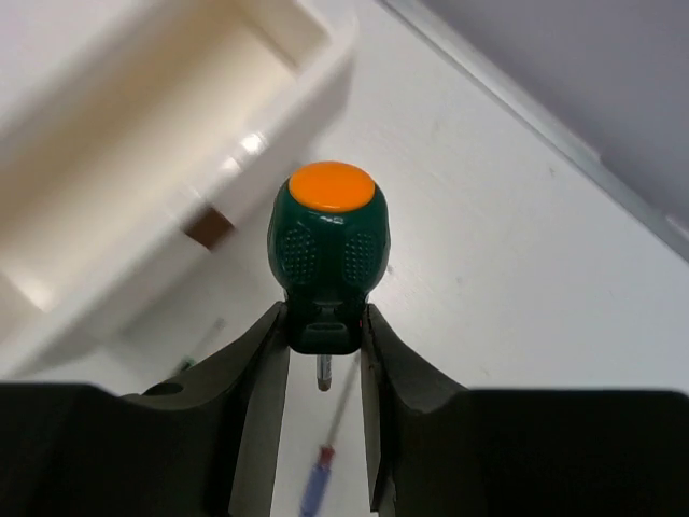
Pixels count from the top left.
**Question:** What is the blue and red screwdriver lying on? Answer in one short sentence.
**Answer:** It is lying on a white surface.

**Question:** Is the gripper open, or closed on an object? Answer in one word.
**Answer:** Closed

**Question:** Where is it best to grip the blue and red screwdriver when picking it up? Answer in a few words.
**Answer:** By its handle

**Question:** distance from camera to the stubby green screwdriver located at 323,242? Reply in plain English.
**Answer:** Somewhere near 0.107 m.

